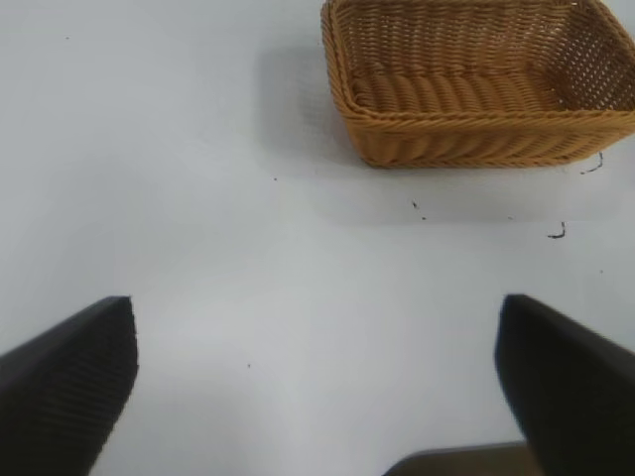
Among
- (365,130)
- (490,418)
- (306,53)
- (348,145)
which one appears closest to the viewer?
(490,418)

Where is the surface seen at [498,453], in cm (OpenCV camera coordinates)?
(10.2, 13.4, 30.1)

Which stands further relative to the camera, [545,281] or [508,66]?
[508,66]

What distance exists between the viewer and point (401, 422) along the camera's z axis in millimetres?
310

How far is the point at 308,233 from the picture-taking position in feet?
1.274

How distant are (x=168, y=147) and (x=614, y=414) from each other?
1.333 ft

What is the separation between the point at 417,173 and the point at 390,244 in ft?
0.260

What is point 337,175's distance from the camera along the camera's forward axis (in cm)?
42.4

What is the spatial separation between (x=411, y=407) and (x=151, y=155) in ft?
0.926

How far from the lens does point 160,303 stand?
34.8cm

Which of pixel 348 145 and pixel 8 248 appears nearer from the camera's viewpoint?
pixel 8 248

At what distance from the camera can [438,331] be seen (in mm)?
346

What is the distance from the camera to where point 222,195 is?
406mm

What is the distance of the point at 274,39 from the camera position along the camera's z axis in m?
0.529

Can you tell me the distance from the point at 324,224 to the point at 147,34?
0.290 metres

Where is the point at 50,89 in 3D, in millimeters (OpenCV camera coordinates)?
(-246, -122, 465)

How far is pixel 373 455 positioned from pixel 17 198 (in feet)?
1.040

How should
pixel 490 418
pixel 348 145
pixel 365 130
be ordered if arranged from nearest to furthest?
pixel 490 418
pixel 365 130
pixel 348 145

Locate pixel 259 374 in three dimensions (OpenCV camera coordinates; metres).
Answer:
(-0.040, 0.094, 0.322)

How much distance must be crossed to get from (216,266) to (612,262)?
0.295 m

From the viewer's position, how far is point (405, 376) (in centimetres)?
32.7

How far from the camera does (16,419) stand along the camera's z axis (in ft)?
0.261

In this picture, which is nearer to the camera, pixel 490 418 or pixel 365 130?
pixel 490 418
